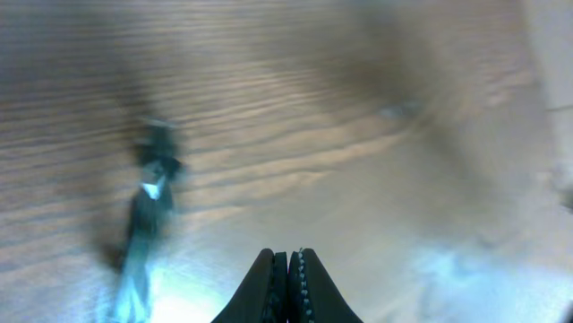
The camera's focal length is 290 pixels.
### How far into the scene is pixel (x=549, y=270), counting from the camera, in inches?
Its depth is about 22.2 inches.

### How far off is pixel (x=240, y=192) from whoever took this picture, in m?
The depth is 0.257 metres.

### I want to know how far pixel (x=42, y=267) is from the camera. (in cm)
18.4 centimetres from the camera.

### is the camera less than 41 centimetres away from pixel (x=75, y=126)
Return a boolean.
true

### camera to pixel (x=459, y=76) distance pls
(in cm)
That's 47.0 centimetres.

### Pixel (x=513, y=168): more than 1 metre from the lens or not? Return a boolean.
false

